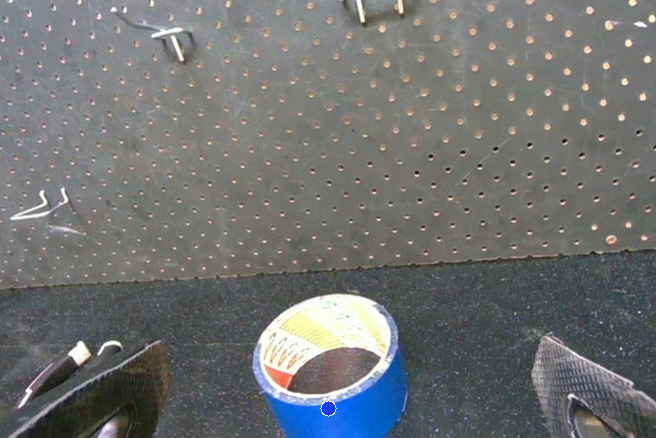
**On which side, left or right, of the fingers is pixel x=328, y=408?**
From what I can see, left.

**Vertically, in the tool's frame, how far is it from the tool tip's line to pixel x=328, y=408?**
110 mm down.

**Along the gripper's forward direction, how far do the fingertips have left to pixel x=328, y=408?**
64 mm.

